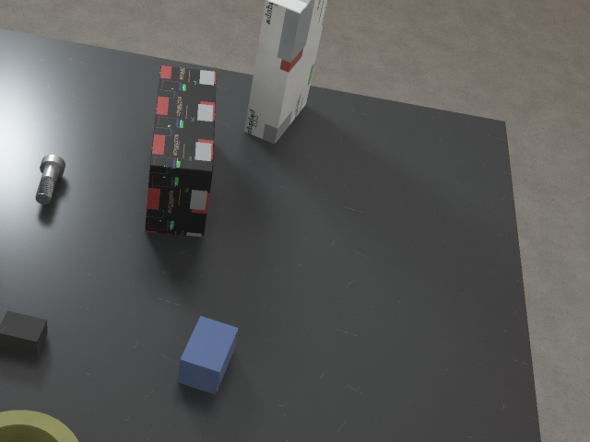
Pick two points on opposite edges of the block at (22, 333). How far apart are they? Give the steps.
True size ≈ 3.1 cm
Edge pixels: (18, 350), (27, 315)
Size in the image = √((27 − 18)² + (350 − 315)²) = 36 px
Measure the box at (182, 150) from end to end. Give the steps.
True size ≈ 18.1 cm
Edge pixels: (174, 234), (191, 69)
Size in the image = √((191 − 174)² + (234 − 69)²) = 166 px
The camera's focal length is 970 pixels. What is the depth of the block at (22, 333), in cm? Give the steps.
Distance = focal length × true size / size in the image = 970 × 3.1 / 36 = 83.5 cm
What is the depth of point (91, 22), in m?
2.657
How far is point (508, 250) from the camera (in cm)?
105.5
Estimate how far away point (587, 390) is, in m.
2.027
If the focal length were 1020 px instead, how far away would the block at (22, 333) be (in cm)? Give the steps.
Distance = focal length × true size / size in the image = 1020 × 3.1 / 36 = 87.8 cm
